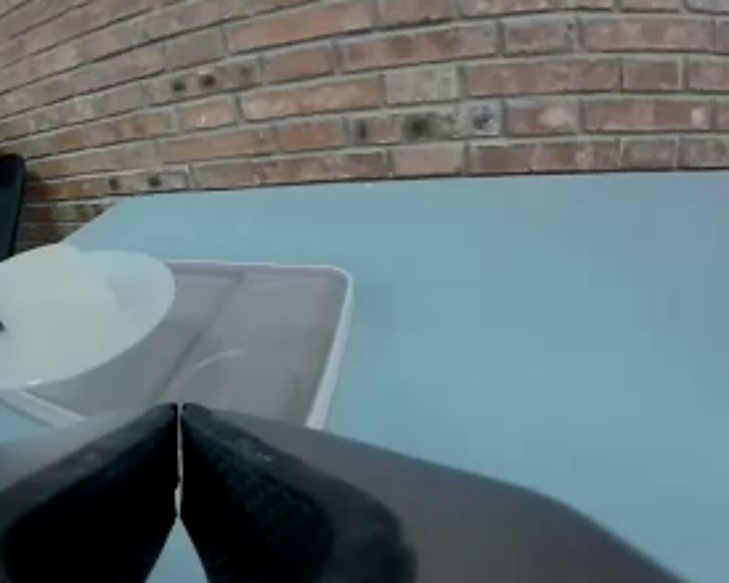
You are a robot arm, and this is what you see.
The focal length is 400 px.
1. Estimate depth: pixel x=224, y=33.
546 millimeters
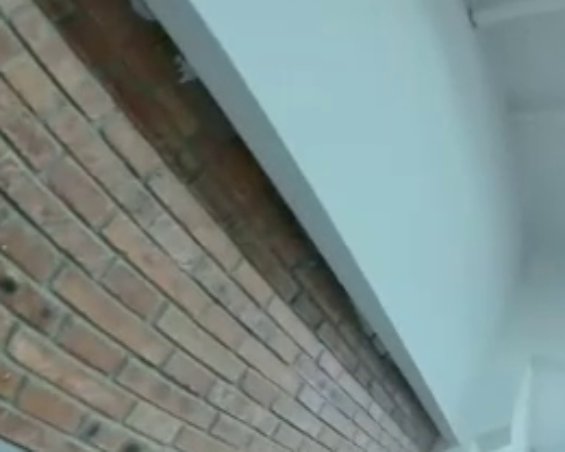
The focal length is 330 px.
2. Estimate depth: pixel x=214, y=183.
673 millimeters
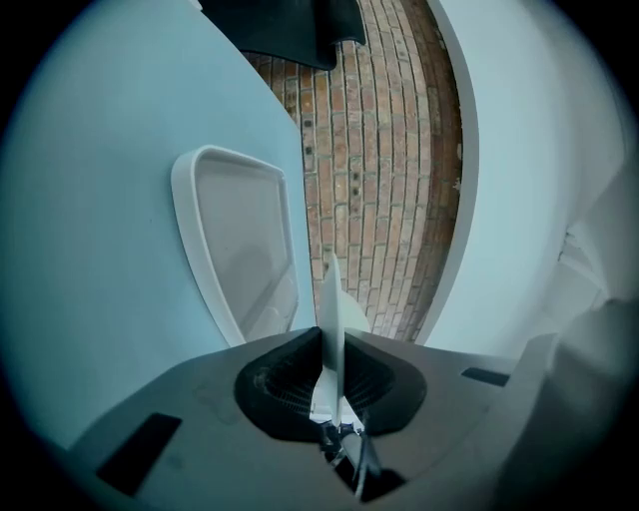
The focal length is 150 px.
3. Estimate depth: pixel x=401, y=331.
877 millimeters
